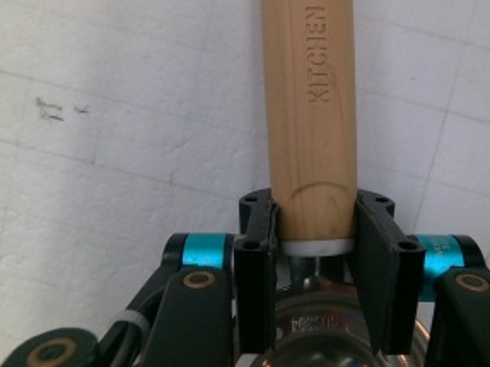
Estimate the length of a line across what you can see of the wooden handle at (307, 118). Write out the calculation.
Actual size ≈ 1.9 cm
Edge pixels: (269, 120), (354, 117)
Size in the image = sqrt((354 - 269)^2 + (120 - 117)^2) = 85 px
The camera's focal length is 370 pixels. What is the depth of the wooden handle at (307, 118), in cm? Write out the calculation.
Depth = focal length * actual size / size in the image = 370 * 1.9 / 85 = 8.3 cm
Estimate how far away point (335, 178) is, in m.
0.083
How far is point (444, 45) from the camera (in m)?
0.104
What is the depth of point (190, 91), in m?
0.107
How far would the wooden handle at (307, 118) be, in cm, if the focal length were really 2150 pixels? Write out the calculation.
Depth = focal length * actual size / size in the image = 2150 * 1.9 / 85 = 48.1 cm
